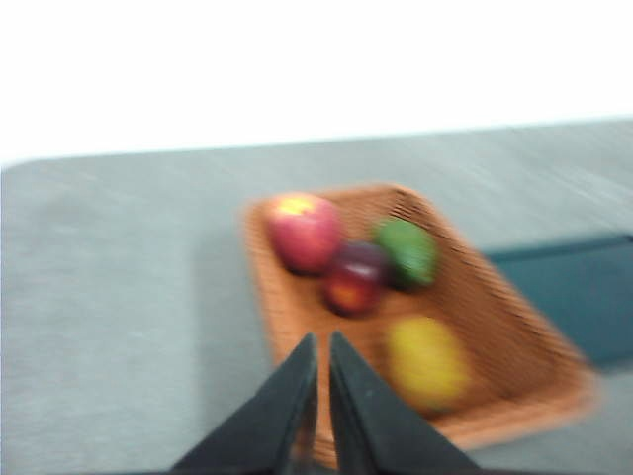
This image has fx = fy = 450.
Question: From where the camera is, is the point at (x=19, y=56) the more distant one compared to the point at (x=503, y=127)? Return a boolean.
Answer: false

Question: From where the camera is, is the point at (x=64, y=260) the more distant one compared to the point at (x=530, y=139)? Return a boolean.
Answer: false

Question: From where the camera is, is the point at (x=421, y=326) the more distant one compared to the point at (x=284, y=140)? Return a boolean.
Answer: false

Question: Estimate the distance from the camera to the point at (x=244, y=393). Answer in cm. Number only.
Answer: 34.7

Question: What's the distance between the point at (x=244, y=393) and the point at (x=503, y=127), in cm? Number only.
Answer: 72.4

